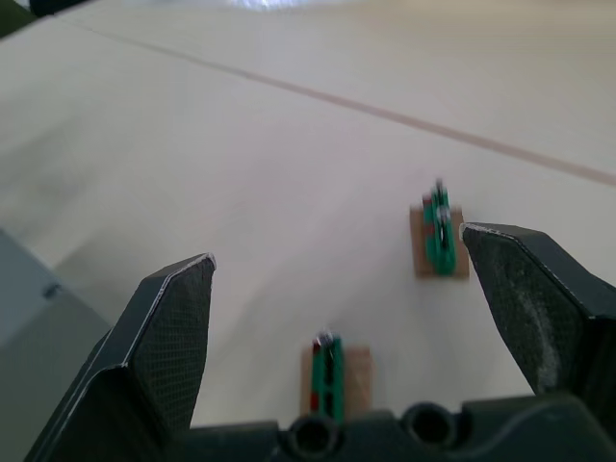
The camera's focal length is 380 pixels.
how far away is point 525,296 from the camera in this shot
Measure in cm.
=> 7.4 cm
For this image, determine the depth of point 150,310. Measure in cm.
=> 6.9 cm
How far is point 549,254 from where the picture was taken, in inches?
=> 2.8 in
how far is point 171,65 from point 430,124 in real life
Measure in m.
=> 0.254 m
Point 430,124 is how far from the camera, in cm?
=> 26.8 cm
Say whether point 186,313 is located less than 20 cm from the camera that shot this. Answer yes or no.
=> yes
